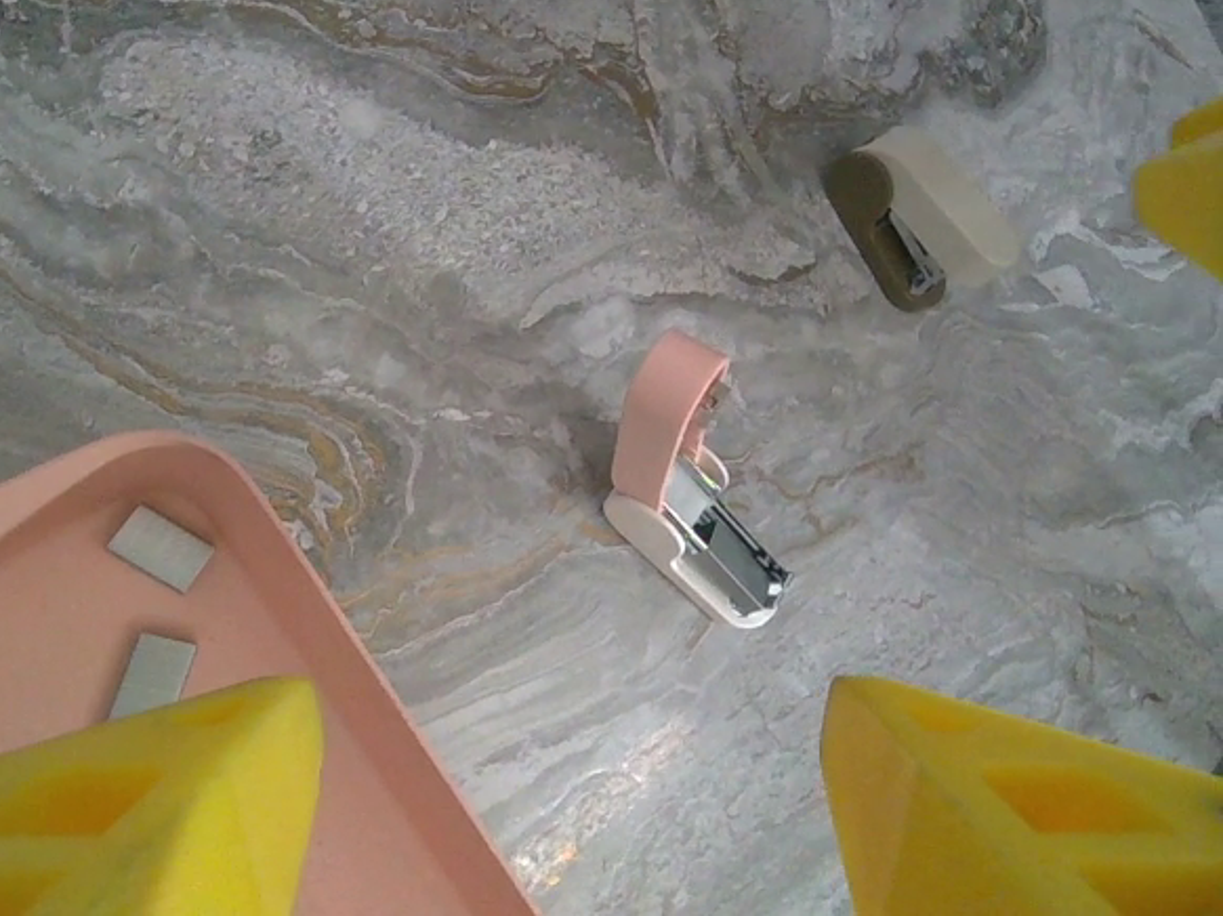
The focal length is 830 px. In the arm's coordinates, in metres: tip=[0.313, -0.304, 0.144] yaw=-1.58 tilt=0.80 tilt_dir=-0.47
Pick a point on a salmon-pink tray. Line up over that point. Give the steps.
Salmon-pink tray: pixel (351, 675)
Where the gripper would land: (400, 680)
Gap right in the image ≈ -0.007 m
Gap up in the image ≈ 0.000 m
Image right, in the arm's axes = (cos(yaw), sin(yaw)) = (cos(-1.58), sin(-1.58)) = (-0.009, -1.000)
Image up, in the arm's axes = (-sin(yaw), cos(yaw)) = (1.000, -0.009)
Move = gap right × image right + gap up × image up = -0.007 × (-0.009, -1.000) + 0.000 × (1.000, -0.009) = (0.000, 0.007) m
New position = tip + move = (0.313, -0.304) + (0.000, 0.007) = (0.313, -0.297) m
Distance to move = √(0.000² + 0.007²) = 0.007 m
Already lined up (within 0.02 m)? 0.007 < 0.02, so yes
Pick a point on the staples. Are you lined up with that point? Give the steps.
Staples: pixel (158, 547)
Where the gripper would land: (400, 680)
Gap right in the image ≈ -0.048 m
Gap up in the image ≈ 0.028 m
Image right, in the arm's axes = (cos(yaw), sin(yaw)) = (cos(-1.58), sin(-1.58)) = (-0.009, -1.000)
Image up, in the arm's axes = (-sin(yaw), cos(yaw)) = (1.000, -0.009)
Move = gap right × image right + gap up × image up = -0.048 × (-0.009, -1.000) + 0.028 × (1.000, -0.009) = (0.028, 0.048) m
New position = tip + move = (0.313, -0.304) + (0.028, 0.048) = (0.341, -0.256) m
Distance to move = √(0.028² + 0.048²) = 0.056 m
Lined up (within 0.02 m)? 0.056 ≥ 0.02, so no
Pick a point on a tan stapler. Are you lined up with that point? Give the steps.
Tan stapler: pixel (919, 219)
Where the gripper would land: (400, 680)
Gap right in the image ≈ 0.177 m
Gap up in the image ≈ 0.147 m
Image right, in the arm's axes = (cos(yaw), sin(yaw)) = (cos(-1.58), sin(-1.58)) = (-0.009, -1.000)
Image up, in the arm's axes = (-sin(yaw), cos(yaw)) = (1.000, -0.009)
Move = gap right × image right + gap up × image up = 0.177 × (-0.009, -1.000) + 0.147 × (1.000, -0.009) = (0.145, -0.178) m
New position = tip + move = (0.313, -0.304) + (0.145, -0.178) = (0.458, -0.482) m
Distance to move = √(0.145² + (-0.178)²) = 0.230 m
Lined up (within 0.02 m)? 0.230 ≥ 0.02, so no
